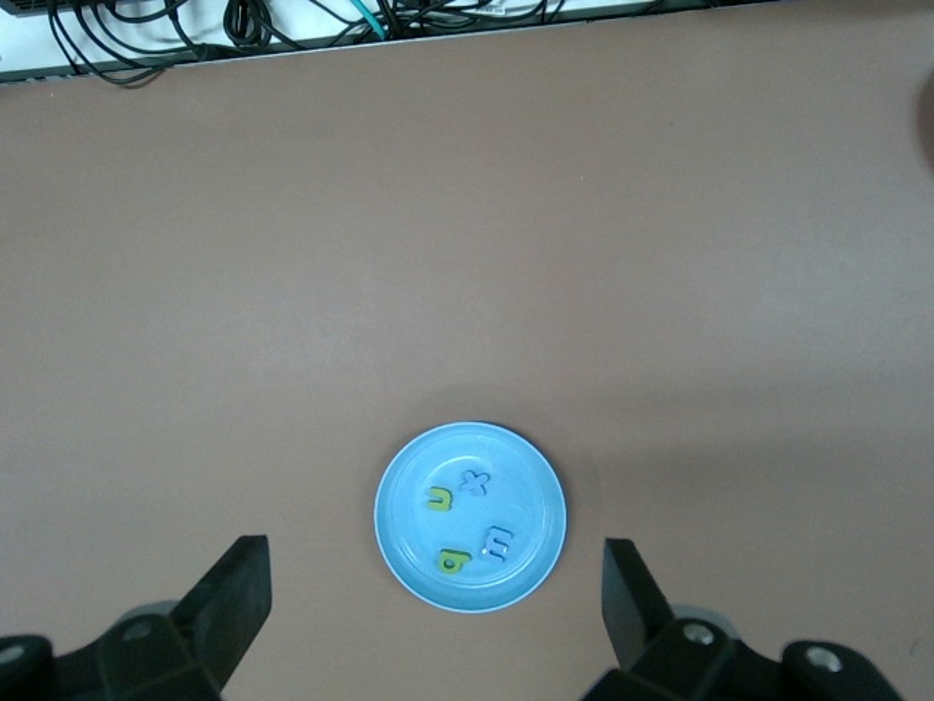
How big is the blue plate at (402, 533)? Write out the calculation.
Real size ≈ 20.0 cm
Opposite edges: (374, 517), (566, 517)
Size in pixels = 566 - 374 = 192 px
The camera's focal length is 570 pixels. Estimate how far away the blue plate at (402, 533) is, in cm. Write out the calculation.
Distance = focal length × real size / size in pixels = 570 × 20.0 / 192 = 59.4 cm
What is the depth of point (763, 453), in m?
0.594
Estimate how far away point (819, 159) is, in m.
0.592
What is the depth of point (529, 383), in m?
0.607
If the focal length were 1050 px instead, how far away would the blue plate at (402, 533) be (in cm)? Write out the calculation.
Distance = focal length × real size / size in pixels = 1050 × 20.0 / 192 = 109.4 cm
